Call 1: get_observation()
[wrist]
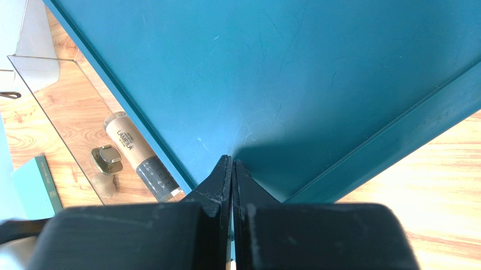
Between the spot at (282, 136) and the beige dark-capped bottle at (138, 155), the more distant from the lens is the beige dark-capped bottle at (138, 155).
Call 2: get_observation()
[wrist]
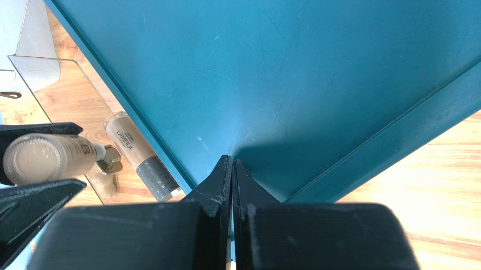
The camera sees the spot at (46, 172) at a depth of 6.2 in.
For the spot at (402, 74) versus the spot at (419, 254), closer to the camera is the spot at (402, 74).
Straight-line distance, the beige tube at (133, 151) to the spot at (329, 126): 8.7 in.
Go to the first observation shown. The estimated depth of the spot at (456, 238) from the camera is 9.3 in.
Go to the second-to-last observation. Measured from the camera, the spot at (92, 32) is 7.8 in away.
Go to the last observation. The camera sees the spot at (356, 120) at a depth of 4.6 in.
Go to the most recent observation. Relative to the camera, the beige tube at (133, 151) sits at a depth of 10.6 in.
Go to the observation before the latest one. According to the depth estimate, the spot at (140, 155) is 10.6 in from the camera.
